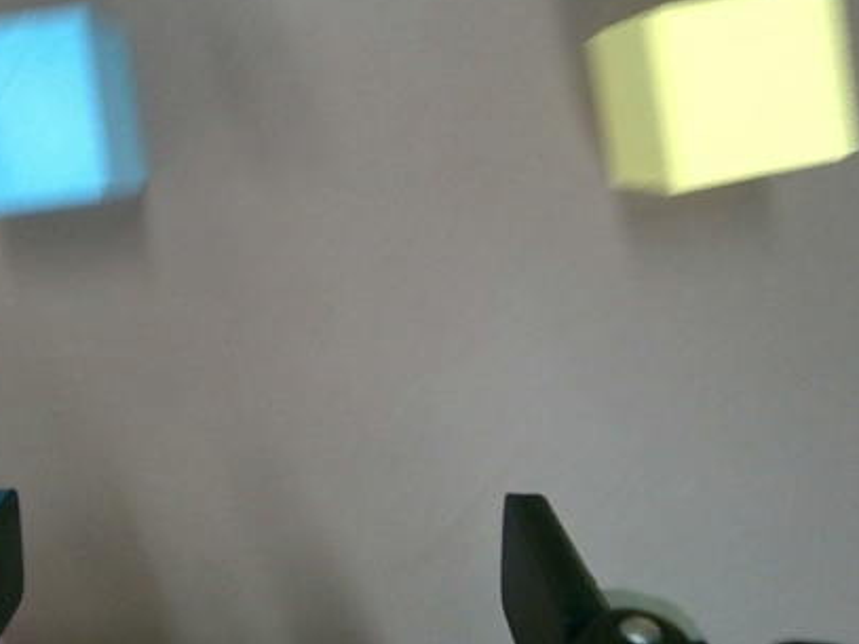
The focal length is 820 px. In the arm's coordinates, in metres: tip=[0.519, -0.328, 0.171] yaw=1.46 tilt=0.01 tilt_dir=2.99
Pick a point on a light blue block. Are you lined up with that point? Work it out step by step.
Light blue block: pixel (26, 110)
Going straight down, the gripper lands at: (288, 347)
Offset right in the picture ≈ -0.085 m
Offset up in the picture ≈ 0.095 m
Picture right, in the arm's axes = (cos(yaw), sin(yaw)) = (cos(1.46), sin(1.46)) = (0.111, 0.994)
Picture up, in the arm's axes = (-sin(yaw), cos(yaw)) = (-0.994, 0.111)
Move = offset right × picture right + offset up × picture up = -0.085 × (0.111, 0.994) + 0.095 × (-0.994, 0.111) = (-0.104, -0.074) m
Target = tip + move = (0.519, -0.328) + (-0.104, -0.074) = (0.415, -0.402) m
Length of the move = √((-0.104)² + (-0.074)²) = 0.128 m
Lined up (within 0.02 m)? 0.128 ≥ 0.02, so no
